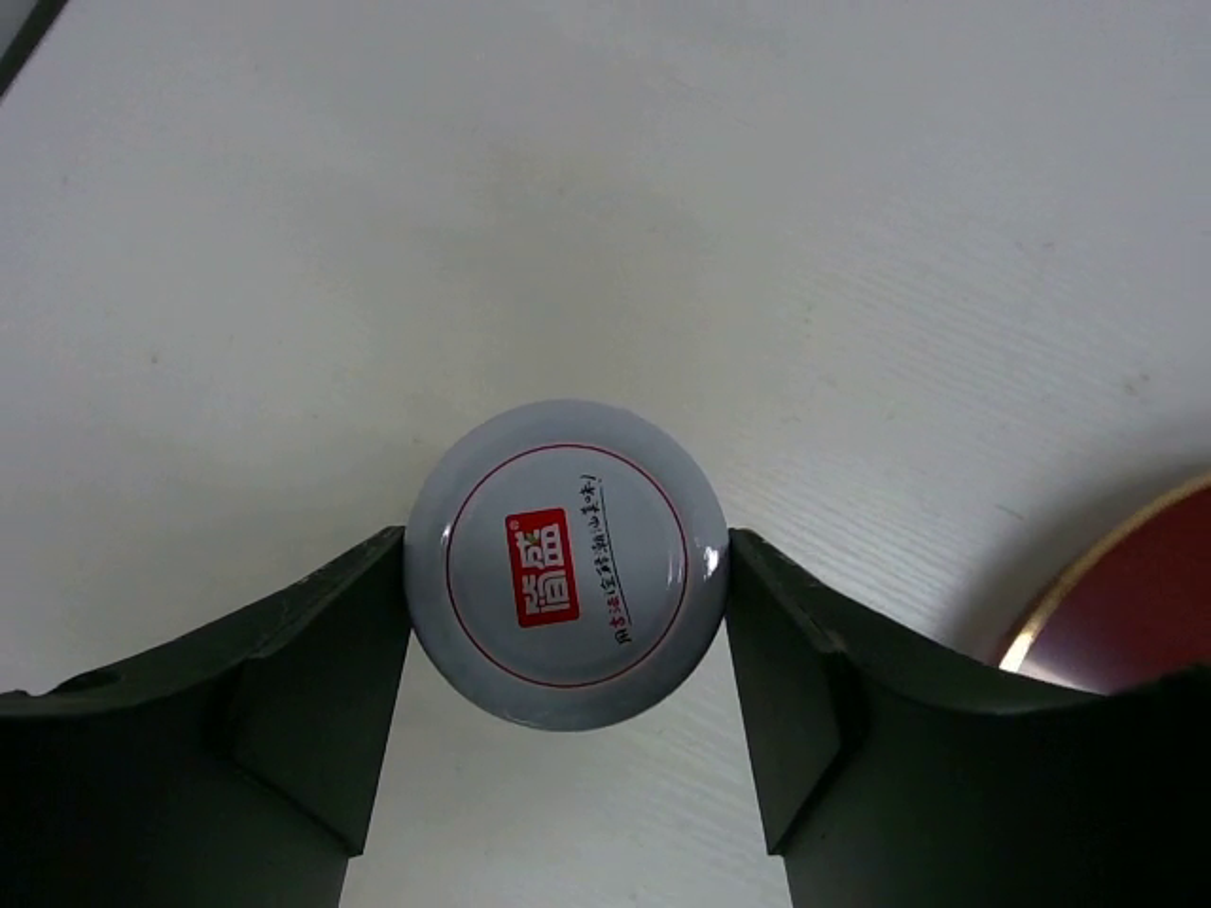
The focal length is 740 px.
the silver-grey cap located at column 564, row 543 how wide roughly 5.9 cm
